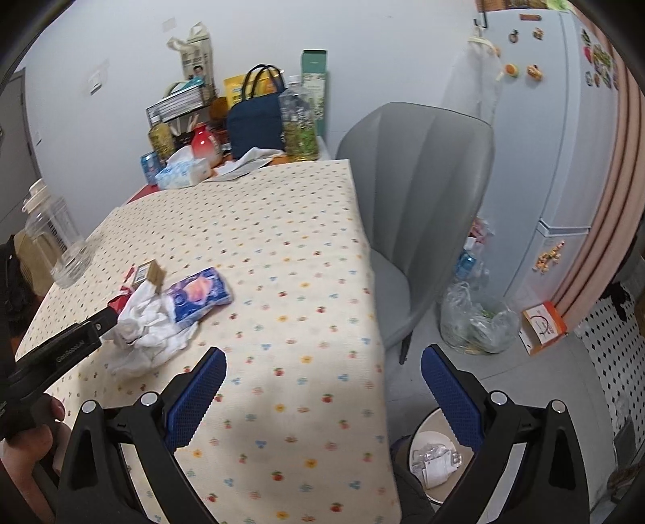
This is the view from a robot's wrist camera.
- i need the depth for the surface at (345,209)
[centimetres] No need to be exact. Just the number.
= 39
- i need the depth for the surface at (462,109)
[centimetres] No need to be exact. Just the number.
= 76
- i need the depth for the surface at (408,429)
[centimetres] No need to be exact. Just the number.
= 74
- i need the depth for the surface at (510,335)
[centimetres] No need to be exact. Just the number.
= 72
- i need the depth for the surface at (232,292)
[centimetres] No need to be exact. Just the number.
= 26
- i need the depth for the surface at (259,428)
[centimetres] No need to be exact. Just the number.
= 16
